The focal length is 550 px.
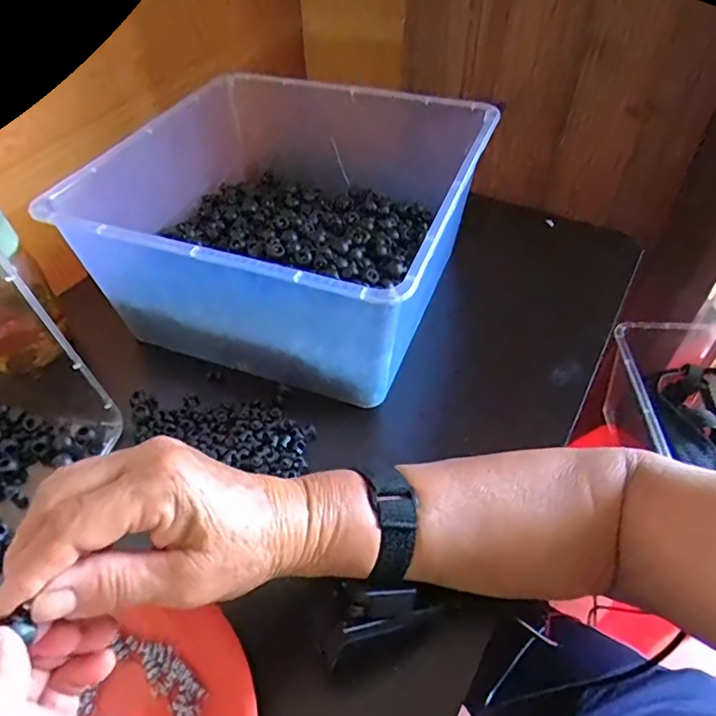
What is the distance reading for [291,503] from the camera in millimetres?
276

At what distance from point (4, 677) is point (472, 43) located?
2.269 ft

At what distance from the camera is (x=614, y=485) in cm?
31.4

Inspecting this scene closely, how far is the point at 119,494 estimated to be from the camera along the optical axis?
0.22 metres

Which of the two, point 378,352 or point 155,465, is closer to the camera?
point 155,465

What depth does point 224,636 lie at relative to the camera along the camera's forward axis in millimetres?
312

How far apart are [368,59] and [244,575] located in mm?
725

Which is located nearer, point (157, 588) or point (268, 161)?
point (157, 588)

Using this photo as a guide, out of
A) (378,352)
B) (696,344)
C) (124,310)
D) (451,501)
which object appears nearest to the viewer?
(451,501)

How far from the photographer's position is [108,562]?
0.23m

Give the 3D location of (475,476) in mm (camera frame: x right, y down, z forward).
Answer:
(68, 69, 319)

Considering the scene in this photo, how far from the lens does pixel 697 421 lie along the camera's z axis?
27.70 inches

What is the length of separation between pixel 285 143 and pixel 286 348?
0.30m

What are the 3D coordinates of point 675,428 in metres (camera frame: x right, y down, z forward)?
(0.388, 0.086, 0.670)

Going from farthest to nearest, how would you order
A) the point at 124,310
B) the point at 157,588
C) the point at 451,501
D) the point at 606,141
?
1. the point at 606,141
2. the point at 124,310
3. the point at 451,501
4. the point at 157,588

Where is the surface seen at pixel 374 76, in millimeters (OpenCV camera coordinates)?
(23, -392, 764)

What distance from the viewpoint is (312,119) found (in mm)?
588

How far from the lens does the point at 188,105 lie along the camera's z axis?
0.54 m

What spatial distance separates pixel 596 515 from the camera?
306 millimetres

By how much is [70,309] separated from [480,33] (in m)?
0.53

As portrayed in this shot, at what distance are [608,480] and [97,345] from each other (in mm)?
464

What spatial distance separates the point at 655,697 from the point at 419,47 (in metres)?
0.71

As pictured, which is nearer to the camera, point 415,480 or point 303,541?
point 303,541
